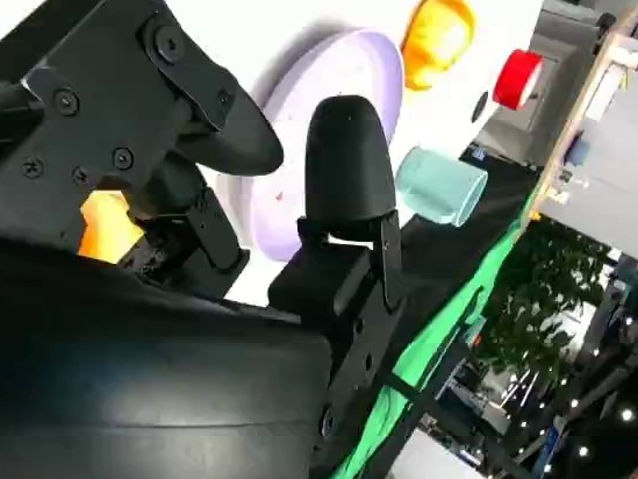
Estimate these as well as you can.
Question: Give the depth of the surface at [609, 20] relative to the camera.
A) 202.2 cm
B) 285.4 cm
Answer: A

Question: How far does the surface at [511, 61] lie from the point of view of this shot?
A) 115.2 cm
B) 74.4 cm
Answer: B

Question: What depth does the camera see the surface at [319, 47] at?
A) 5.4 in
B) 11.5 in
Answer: B

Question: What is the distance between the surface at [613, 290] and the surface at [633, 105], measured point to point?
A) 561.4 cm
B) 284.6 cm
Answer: B

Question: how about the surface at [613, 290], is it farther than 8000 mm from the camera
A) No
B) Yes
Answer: A

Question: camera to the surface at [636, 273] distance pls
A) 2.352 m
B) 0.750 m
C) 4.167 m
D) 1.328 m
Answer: C

